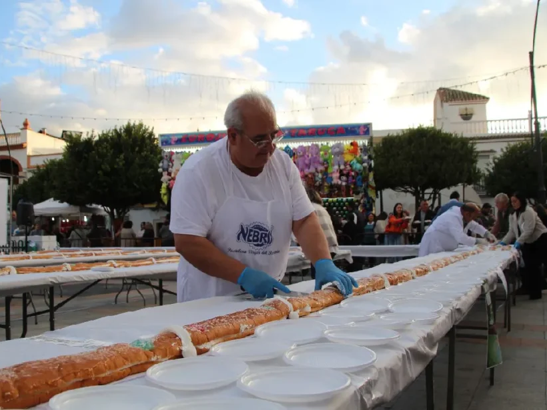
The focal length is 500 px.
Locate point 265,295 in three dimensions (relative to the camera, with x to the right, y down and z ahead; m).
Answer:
(-0.04, 0.38, 2.13)

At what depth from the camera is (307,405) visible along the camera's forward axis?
0.85 m

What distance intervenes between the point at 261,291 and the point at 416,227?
1133 cm

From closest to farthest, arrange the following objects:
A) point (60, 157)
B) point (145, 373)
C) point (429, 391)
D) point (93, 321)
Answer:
point (145, 373), point (93, 321), point (429, 391), point (60, 157)

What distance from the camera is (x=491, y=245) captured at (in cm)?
756

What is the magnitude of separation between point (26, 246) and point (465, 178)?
20.8 metres

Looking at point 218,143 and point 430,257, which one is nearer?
point 218,143

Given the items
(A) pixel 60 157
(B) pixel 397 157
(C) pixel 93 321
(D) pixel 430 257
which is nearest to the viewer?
(C) pixel 93 321

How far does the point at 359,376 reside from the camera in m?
1.05

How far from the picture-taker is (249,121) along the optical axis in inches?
84.9

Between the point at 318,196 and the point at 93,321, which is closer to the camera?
the point at 93,321

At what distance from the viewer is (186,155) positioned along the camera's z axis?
1572cm

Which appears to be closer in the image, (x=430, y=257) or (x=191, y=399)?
(x=191, y=399)

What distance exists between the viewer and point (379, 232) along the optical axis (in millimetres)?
12550

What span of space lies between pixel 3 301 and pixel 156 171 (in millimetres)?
14477

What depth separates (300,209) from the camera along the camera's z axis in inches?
102

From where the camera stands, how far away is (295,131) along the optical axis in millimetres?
16003

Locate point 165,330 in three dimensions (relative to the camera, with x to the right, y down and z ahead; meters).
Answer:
(-0.28, 0.33, 1.32)

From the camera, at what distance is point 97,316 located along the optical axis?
699cm

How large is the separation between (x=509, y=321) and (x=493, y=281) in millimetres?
2319

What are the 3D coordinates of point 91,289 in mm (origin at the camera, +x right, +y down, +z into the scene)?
(-3925, 1815, 10813)

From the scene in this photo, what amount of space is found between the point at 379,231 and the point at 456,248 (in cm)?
612

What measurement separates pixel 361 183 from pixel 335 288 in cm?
1262
